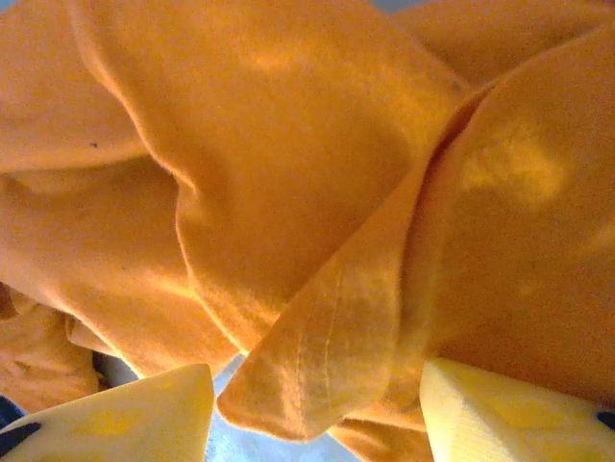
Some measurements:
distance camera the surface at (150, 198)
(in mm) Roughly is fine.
118 millimetres.
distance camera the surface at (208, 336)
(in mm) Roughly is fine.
115 millimetres.
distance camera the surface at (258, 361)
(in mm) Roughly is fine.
88 millimetres.
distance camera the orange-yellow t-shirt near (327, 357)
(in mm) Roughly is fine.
83 millimetres.
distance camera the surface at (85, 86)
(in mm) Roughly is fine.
127 millimetres.
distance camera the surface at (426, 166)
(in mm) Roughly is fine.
75 millimetres.
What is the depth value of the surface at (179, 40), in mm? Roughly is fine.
89 millimetres.
